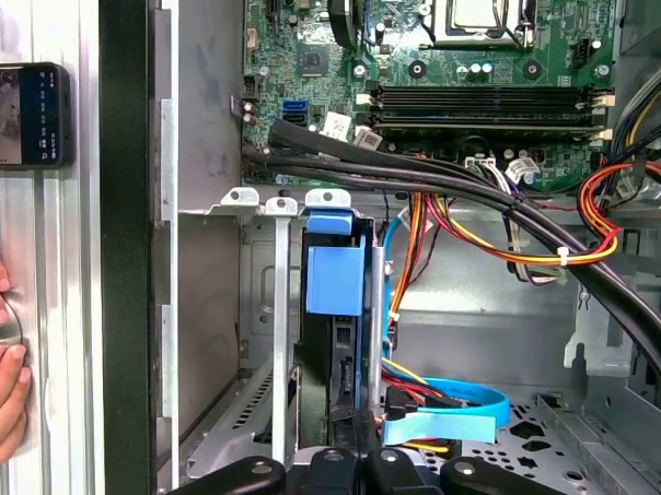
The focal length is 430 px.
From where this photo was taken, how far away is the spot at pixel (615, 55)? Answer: Its depth is about 288 millimetres.
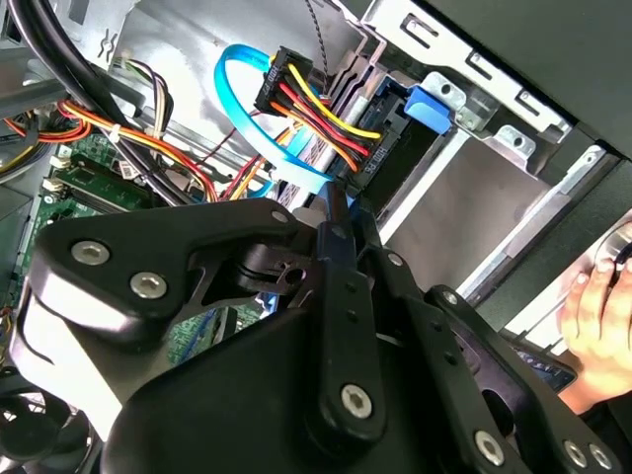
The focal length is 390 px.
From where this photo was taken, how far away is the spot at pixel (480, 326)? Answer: Its depth is about 110 millimetres.
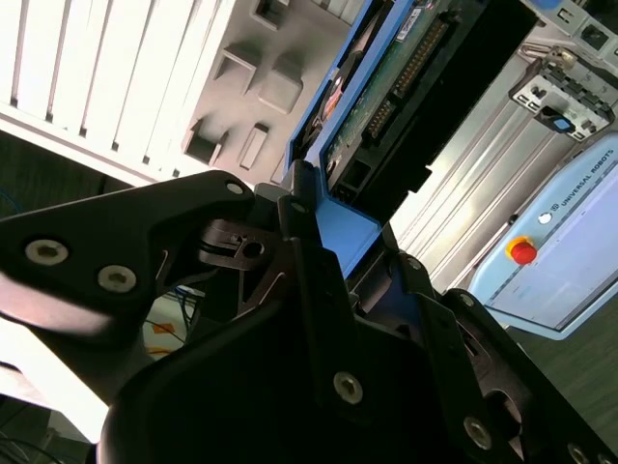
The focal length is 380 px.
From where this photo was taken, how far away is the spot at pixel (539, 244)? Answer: Its depth is about 504 millimetres.
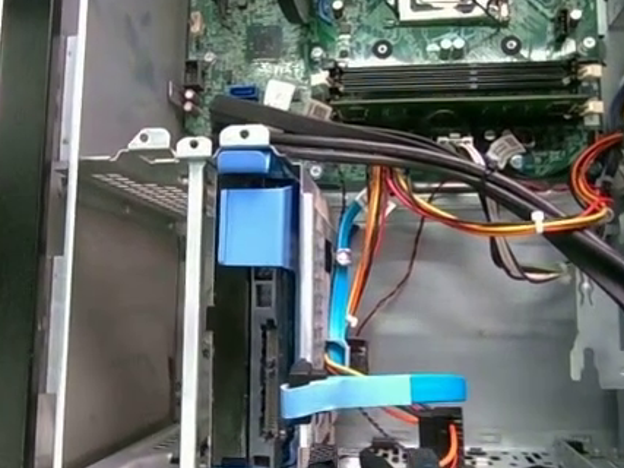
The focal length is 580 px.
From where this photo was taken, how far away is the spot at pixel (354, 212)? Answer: Its depth is about 284 millimetres.
